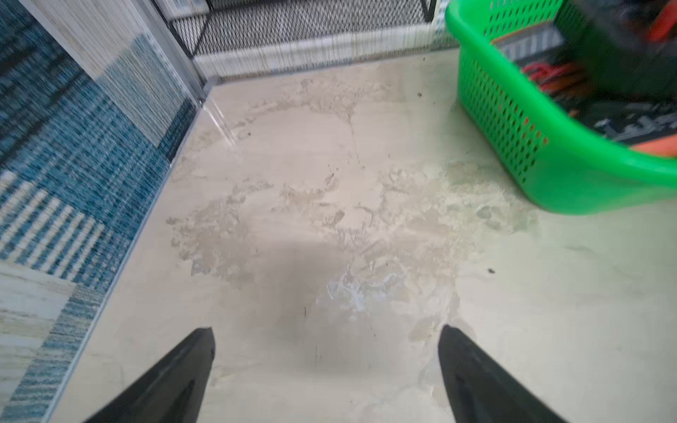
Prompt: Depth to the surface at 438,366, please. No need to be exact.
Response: 17 cm

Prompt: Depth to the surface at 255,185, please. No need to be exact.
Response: 29 cm

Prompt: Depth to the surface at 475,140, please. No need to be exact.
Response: 27 cm

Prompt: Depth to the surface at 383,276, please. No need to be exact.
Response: 21 cm

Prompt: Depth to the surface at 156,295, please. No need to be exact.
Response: 23 cm

